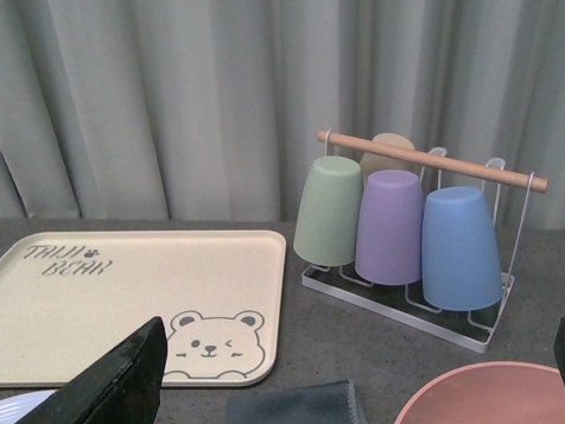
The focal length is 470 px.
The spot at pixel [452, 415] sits 34 cm from the camera.
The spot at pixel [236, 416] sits 42 cm from the camera.
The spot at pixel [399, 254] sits 47 cm from the camera.
